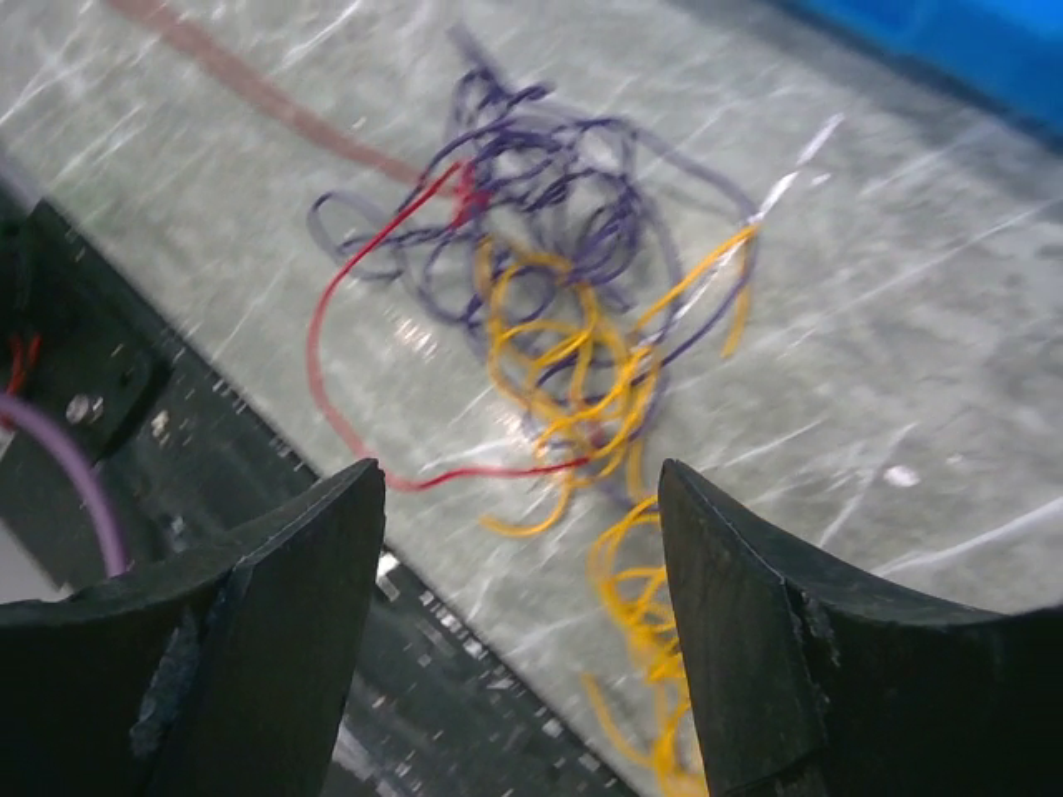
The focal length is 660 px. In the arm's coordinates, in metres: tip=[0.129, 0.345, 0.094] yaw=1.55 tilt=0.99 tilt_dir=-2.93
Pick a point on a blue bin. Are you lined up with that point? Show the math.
Blue bin: pixel (999, 45)
Spot straight below the gripper: (606, 465)
Offset right in the picture ≈ 0.109 m
Offset up in the picture ≈ 0.104 m
Picture right, in the arm's axes = (cos(yaw), sin(yaw)) = (cos(1.55), sin(1.55)) = (0.021, 1.000)
Picture up, in the arm's axes = (-sin(yaw), cos(yaw)) = (-1.000, 0.021)
Move = offset right × picture right + offset up × picture up = 0.109 × (0.021, 1.000) + 0.104 × (-1.000, 0.021) = (-0.102, 0.111) m
Target = tip + move = (0.129, 0.345) + (-0.102, 0.111) = (0.027, 0.456) m
Length of the move = √((-0.102)² + 0.111²) = 0.151 m
Lined up (within 0.02 m)? 0.151 ≥ 0.02, so no
